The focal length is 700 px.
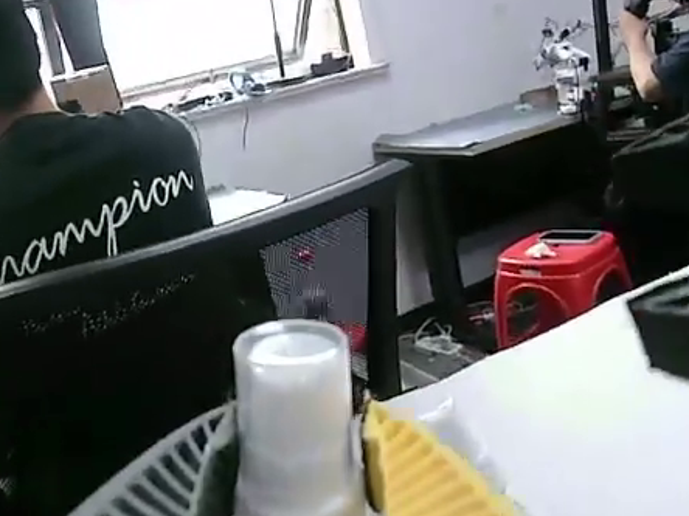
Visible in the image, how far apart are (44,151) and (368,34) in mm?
1658

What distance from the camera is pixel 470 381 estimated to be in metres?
0.495

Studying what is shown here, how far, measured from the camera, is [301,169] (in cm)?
213.0

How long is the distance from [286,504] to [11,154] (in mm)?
685

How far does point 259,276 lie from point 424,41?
6.085 feet

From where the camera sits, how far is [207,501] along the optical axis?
0.315 ft

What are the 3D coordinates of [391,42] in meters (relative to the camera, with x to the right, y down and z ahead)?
(0.149, -0.685, 2.253)

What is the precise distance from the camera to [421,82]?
232.2cm

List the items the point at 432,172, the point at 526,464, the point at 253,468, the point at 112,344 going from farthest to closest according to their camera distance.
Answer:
the point at 432,172 > the point at 112,344 > the point at 526,464 > the point at 253,468

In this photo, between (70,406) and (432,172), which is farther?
(432,172)

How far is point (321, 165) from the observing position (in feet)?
7.075

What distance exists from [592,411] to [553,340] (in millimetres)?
86

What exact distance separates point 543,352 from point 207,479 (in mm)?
447

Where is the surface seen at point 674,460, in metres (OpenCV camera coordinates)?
(0.183, 0.113, 0.402)

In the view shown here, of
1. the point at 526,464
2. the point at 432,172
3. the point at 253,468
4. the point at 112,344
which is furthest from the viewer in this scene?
the point at 432,172

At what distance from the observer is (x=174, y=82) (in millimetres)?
2063

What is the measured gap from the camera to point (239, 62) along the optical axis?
7.023 feet

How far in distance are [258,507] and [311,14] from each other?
88.15 inches

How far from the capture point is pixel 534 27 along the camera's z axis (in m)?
2.488

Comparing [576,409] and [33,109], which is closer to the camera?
[576,409]

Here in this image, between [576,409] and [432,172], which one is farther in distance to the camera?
[432,172]

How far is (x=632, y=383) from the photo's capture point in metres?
0.468

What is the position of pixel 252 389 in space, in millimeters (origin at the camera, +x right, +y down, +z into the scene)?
(-15, 21, 112)
